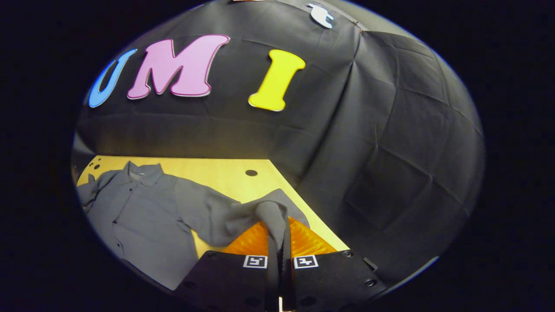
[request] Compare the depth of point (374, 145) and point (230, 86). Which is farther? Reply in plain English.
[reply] Point (374, 145) is deeper.
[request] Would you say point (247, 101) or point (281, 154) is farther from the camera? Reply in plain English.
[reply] Point (281, 154), by depth.
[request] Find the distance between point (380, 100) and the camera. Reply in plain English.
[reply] 48.7 cm, roughly.
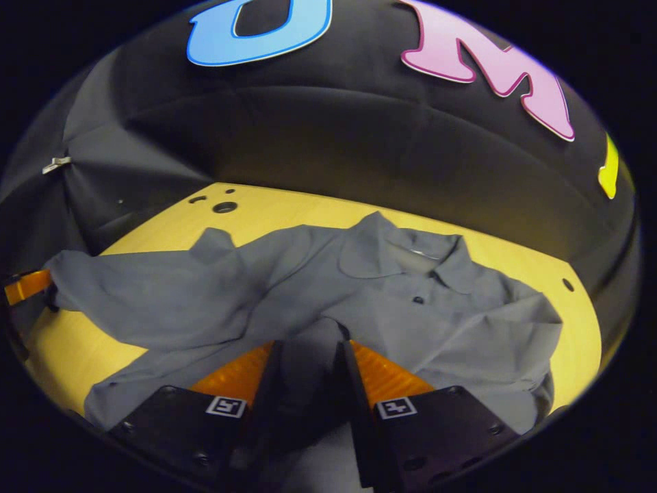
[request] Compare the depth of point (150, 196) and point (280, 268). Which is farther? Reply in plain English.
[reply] Point (150, 196) is deeper.
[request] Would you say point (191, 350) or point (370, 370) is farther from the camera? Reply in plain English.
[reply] Point (191, 350), by depth.
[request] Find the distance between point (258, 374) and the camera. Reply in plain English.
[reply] 8.7 cm, roughly.
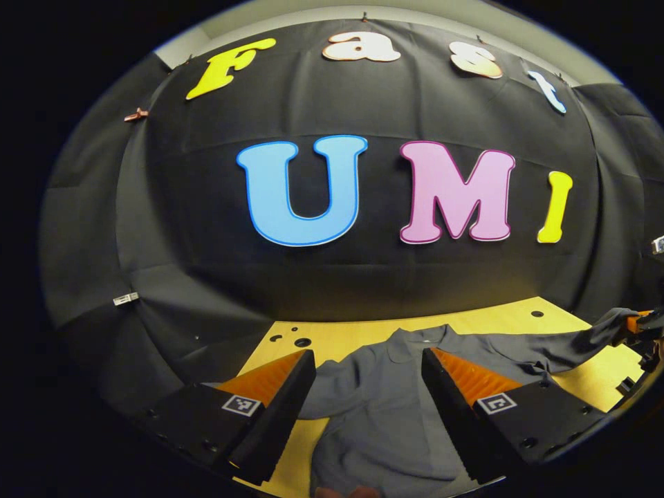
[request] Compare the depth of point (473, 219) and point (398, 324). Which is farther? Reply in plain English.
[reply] Point (398, 324) is deeper.
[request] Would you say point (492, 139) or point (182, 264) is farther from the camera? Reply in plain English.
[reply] Point (182, 264), by depth.
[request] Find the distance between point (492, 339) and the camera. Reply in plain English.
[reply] 46.4 cm, roughly.
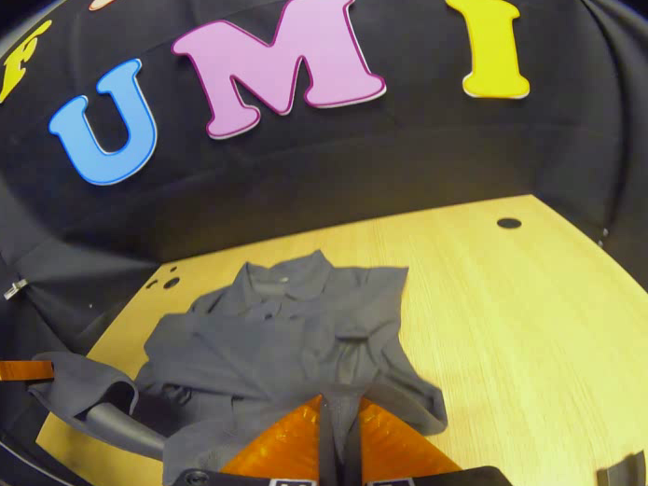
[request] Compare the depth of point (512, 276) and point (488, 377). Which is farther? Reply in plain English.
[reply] Point (512, 276) is deeper.
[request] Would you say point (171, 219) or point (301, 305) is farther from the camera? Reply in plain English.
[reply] Point (171, 219), by depth.
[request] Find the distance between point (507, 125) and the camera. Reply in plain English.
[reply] 51.2 cm, roughly.
